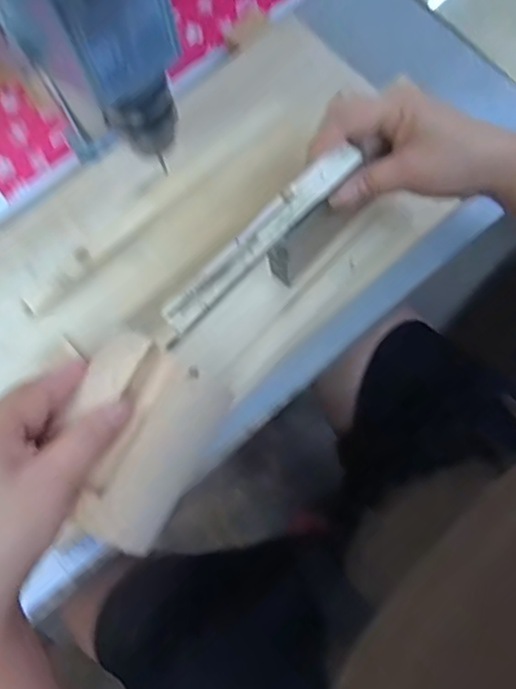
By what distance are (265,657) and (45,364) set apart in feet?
0.931

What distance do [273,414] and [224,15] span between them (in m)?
0.352

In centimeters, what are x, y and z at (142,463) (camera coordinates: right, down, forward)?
(-5.9, 6.1, 30.0)

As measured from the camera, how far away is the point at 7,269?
43.2 cm

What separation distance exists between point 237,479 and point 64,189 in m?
0.715

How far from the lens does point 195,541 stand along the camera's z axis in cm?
102.2

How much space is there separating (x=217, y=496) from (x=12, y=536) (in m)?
0.825

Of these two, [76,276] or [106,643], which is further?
[106,643]

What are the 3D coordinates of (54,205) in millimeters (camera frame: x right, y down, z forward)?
(-150, -103, 444)

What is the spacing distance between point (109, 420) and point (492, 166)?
10.09 inches

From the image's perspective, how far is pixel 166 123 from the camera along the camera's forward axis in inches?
11.57

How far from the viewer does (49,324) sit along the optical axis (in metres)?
0.413

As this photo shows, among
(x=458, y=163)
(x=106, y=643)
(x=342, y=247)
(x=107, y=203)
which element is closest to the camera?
(x=458, y=163)

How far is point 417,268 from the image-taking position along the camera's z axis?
44.4 centimetres

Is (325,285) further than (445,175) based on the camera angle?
Yes

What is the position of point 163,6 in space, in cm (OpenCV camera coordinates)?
(-3.5, -12.8, 22.9)

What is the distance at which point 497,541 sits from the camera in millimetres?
243

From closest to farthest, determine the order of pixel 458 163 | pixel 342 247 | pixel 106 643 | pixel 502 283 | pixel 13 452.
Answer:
pixel 13 452 < pixel 458 163 < pixel 342 247 < pixel 106 643 < pixel 502 283

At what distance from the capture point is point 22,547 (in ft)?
0.800

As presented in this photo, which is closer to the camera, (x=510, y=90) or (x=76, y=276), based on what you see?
(x=76, y=276)

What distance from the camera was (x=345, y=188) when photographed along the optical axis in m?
0.349

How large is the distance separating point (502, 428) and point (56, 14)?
1.440 ft

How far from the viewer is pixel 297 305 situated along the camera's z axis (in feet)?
1.315
